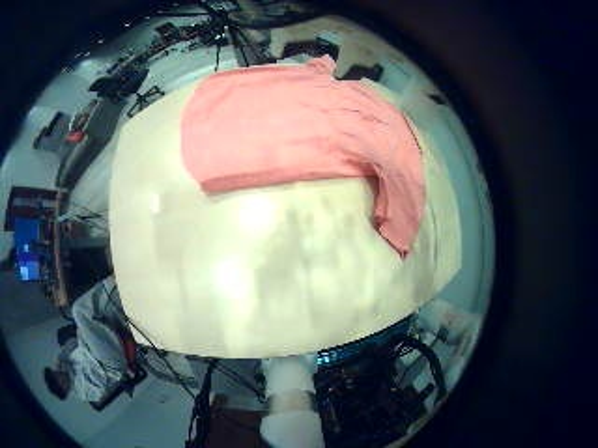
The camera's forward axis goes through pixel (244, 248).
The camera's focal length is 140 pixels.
Can you tell how far the point at (232,219) is from the camera in cm? -> Approximately 23.8 centimetres.
How far away does the shirt seen at (309,131) sit from the point where this was shot in cm? -> Approximately 20.6 centimetres.
Where along the depth axis is the point at (139,167), counting from the camera in cm? -> Approximately 27.4 centimetres.
Quick one: depth of the point at (324,224) in cm? -> Approximately 21.3 centimetres.
What's the camera depth reading for the point at (316,155) in cm? -> Approximately 20.7 centimetres.
How much distance lies between the point at (365,208) and the shirt seen at (309,131), point to point in cm? -> Approximately 18.1 centimetres.
Find the depth of the point at (273,316). (Unit: cm) -> Approximately 23.3 centimetres.
